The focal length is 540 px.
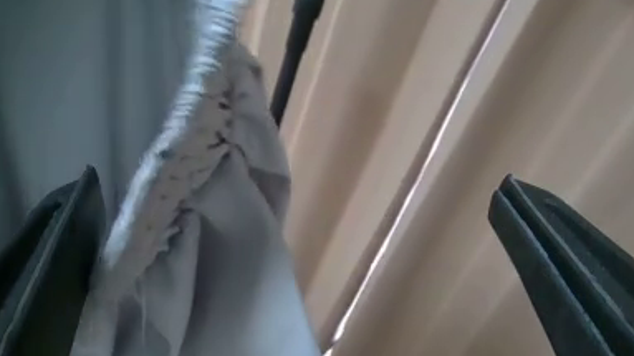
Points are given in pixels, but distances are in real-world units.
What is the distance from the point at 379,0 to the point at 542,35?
222 mm

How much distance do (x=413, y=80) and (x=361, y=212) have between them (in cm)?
25.5

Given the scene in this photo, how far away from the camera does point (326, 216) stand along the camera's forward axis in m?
1.00

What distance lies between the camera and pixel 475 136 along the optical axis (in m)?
0.75

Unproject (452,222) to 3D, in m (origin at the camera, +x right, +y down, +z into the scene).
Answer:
(0.197, 0.067, 0.818)

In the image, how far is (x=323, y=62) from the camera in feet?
2.98

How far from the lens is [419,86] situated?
0.77 metres

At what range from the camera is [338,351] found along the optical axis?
44.56 inches

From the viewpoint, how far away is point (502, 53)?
2.268 feet

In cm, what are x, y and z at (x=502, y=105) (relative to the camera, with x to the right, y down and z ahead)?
(22.9, -9.0, 71.0)

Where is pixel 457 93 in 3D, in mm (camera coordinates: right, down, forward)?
(181, -109, 739)

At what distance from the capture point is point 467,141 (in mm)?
756

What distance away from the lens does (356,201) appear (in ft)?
3.05

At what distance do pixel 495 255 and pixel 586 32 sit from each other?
0.32 metres

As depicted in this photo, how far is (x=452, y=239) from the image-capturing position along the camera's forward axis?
829 mm

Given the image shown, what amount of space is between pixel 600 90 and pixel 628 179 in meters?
0.11

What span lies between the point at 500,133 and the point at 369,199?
25.3cm
